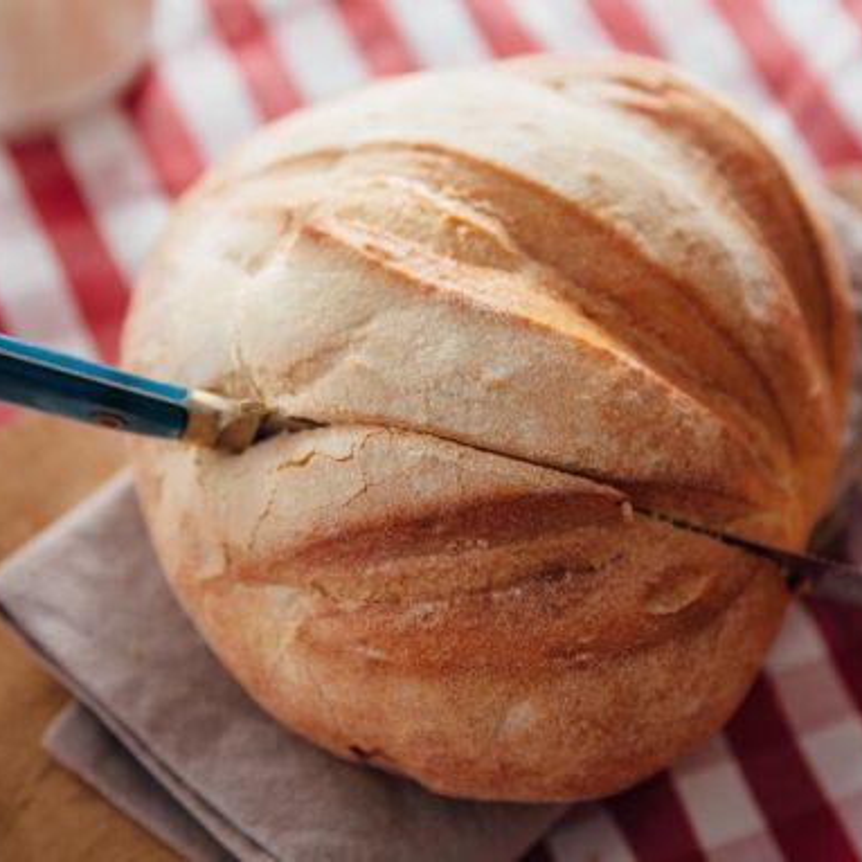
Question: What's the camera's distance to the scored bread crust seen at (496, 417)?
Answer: 526 millimeters.

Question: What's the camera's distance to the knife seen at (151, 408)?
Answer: 527 millimeters.

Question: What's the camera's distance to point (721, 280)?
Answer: 551 millimeters.

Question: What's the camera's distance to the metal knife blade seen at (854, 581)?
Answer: 581 millimeters.

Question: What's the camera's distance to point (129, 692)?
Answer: 580 millimeters.

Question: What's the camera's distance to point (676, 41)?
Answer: 734 millimeters.

